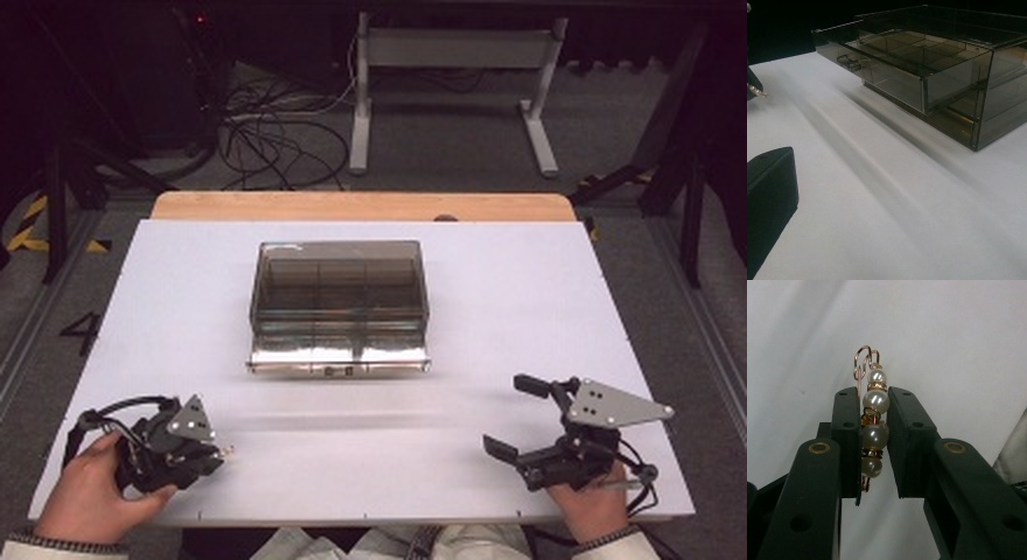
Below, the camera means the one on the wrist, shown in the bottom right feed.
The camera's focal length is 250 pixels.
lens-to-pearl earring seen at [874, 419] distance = 97 millimeters
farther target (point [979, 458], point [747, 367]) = point [747, 367]
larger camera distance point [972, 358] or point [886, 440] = point [972, 358]
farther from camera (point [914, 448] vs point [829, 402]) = point [829, 402]
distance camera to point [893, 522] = 122 millimeters
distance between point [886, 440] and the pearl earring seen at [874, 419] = 9 millimeters
